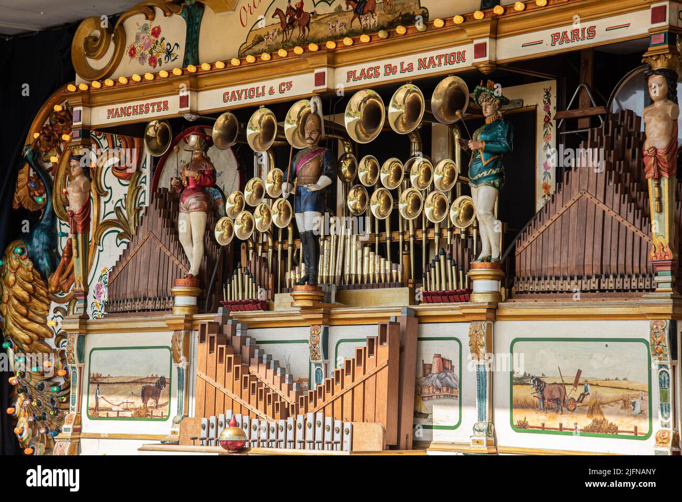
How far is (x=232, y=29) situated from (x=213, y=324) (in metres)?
2.75

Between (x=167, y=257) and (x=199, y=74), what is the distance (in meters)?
1.76

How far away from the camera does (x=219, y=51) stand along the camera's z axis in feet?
32.9

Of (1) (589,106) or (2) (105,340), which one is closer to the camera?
(1) (589,106)

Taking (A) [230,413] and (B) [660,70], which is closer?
(B) [660,70]

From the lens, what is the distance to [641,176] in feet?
25.1

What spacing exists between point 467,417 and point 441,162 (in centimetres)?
209

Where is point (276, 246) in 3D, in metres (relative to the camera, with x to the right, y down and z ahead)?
(-0.60, -0.04, 10.09)

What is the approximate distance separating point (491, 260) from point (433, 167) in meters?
1.37

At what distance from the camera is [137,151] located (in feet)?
38.0

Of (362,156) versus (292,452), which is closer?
(292,452)

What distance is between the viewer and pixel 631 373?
288 inches

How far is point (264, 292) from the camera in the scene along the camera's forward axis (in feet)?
32.1

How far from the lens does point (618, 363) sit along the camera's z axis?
24.2 ft

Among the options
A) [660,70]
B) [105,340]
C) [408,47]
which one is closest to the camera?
[660,70]

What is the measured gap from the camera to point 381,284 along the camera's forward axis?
358 inches

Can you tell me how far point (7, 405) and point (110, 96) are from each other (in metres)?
3.71

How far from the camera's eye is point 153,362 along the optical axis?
10.2 metres

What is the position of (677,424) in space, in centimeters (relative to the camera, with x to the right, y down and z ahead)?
(221, 114, 711)

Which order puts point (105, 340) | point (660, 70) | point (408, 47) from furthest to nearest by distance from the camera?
1. point (105, 340)
2. point (408, 47)
3. point (660, 70)

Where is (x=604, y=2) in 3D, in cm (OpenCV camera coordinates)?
(186, -176, 764)

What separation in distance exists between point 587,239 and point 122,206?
5.68 m

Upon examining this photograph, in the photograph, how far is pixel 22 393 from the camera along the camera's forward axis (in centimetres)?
1180
